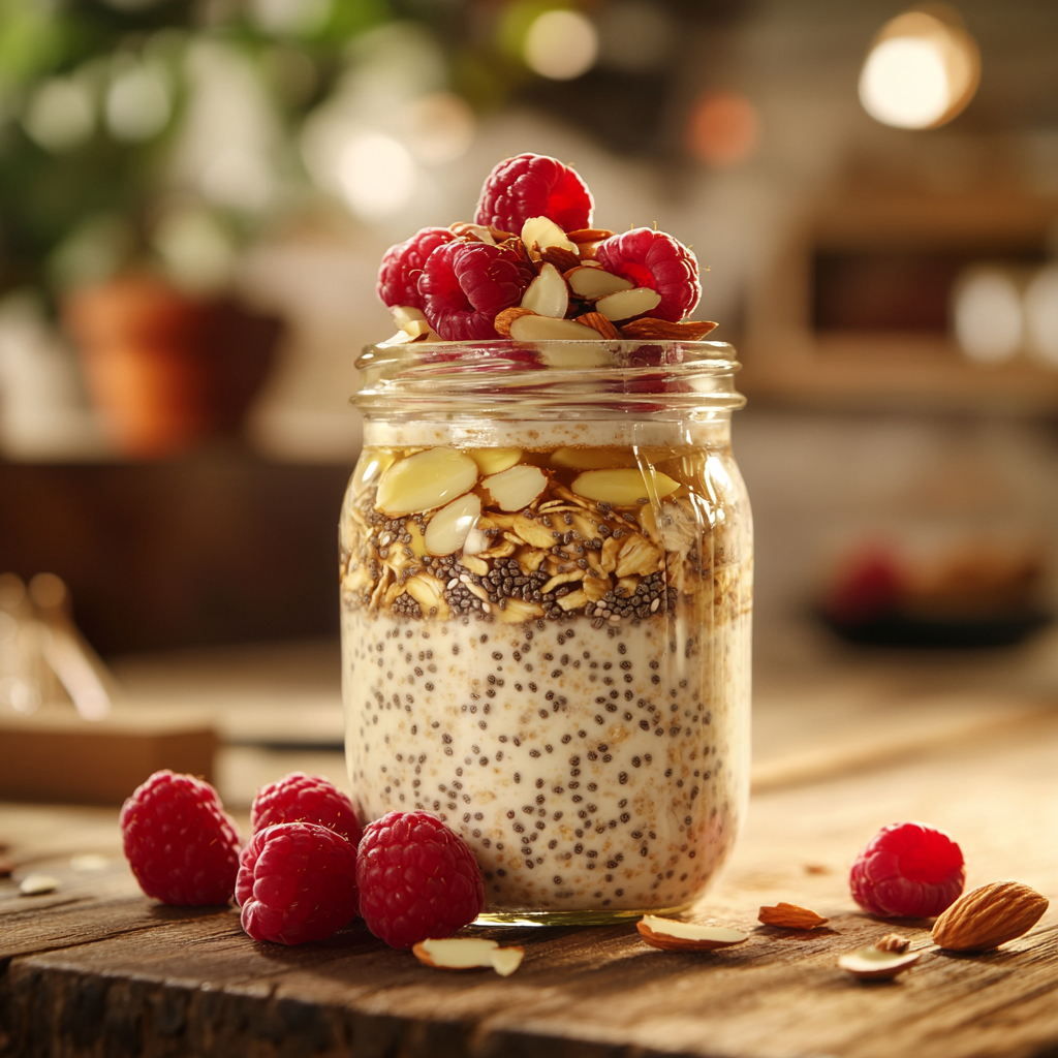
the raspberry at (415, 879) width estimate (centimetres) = 2.4
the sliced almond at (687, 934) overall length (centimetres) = 2.1
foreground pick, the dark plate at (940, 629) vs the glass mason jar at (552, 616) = glass mason jar
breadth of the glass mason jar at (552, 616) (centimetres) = 8.0
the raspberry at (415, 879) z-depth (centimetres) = 43.2
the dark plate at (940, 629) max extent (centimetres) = 10.0
